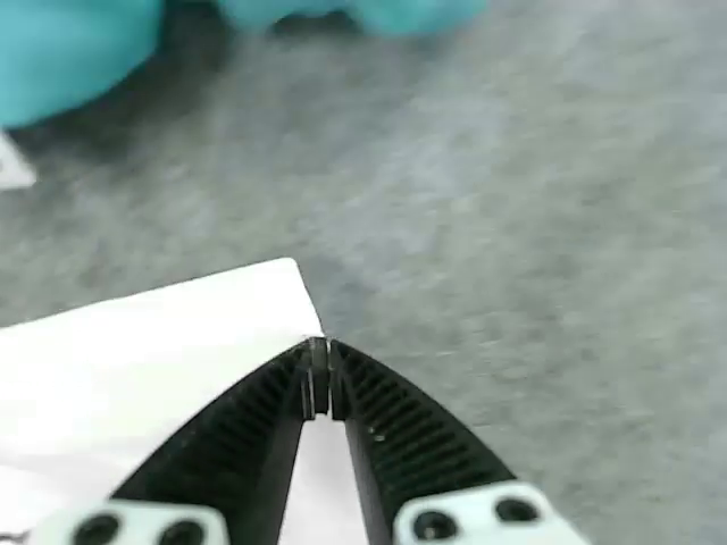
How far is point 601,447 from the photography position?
0.185 m

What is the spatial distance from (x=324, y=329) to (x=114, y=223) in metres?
0.066

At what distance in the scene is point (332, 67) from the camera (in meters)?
0.141

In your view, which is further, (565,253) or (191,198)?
(565,253)

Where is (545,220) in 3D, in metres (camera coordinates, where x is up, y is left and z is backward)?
(0.015, -0.061, -0.162)

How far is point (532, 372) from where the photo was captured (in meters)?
0.173

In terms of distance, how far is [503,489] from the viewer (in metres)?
0.078

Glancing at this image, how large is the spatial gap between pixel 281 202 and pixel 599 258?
10.3cm

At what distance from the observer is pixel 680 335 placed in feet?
0.592

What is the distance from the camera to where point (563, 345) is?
0.173m

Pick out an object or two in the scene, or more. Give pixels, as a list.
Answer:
- white shirt [149, 342]

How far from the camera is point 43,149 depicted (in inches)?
5.25

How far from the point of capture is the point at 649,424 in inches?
7.34

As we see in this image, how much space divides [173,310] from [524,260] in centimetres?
10.7

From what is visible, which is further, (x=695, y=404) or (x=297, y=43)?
(x=695, y=404)

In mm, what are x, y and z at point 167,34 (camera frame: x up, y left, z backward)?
(59, 46, -132)

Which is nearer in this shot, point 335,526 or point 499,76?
point 499,76

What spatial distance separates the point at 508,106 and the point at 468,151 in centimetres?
1.7
